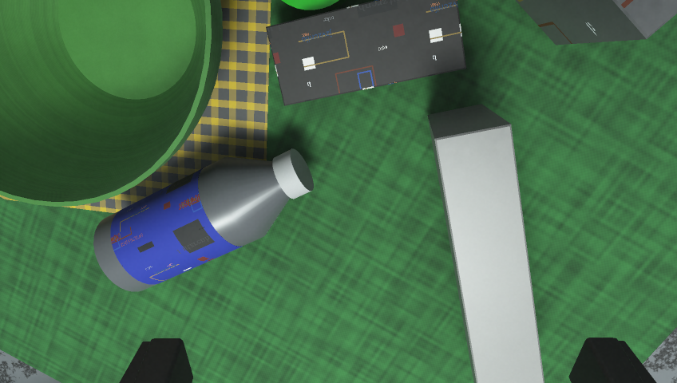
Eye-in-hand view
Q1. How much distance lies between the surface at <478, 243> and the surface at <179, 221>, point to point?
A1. ~180 mm.

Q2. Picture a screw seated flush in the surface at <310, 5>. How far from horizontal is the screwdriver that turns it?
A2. ~90°.

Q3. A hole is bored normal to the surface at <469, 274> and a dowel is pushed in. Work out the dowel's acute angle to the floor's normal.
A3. ~0°.

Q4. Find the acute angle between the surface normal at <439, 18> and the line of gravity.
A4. ~0°.

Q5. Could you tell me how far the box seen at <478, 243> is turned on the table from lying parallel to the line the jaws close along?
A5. ~77°.

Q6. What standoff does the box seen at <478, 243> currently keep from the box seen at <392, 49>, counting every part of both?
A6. ~26 mm.

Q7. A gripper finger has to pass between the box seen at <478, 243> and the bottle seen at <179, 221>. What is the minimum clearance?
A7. ~81 mm.

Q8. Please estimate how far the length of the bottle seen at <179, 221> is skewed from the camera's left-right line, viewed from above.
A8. ~27°.

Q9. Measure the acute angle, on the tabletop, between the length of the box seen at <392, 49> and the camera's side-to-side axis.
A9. ~12°.

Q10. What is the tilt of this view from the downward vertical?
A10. ~18°.

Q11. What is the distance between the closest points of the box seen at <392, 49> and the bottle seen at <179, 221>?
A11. ~28 mm.

